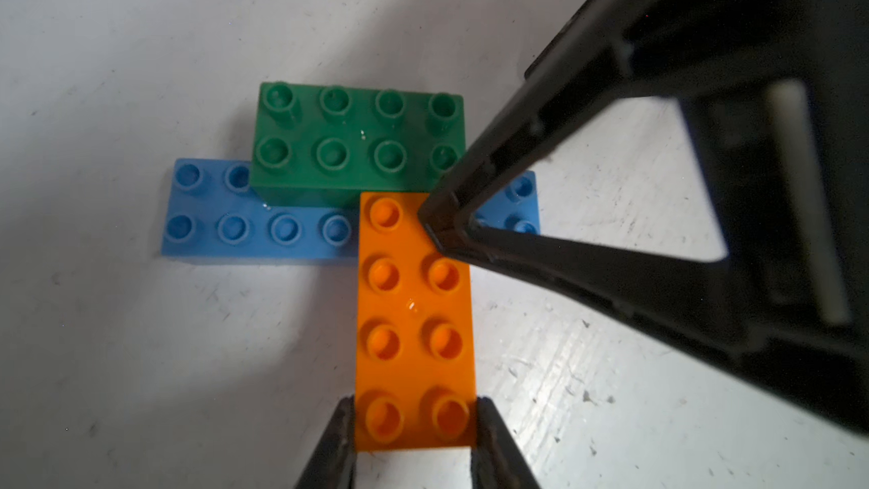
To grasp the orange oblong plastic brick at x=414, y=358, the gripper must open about 3.0 cm.
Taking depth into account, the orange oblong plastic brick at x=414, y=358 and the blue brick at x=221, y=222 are 7.1 cm apart.
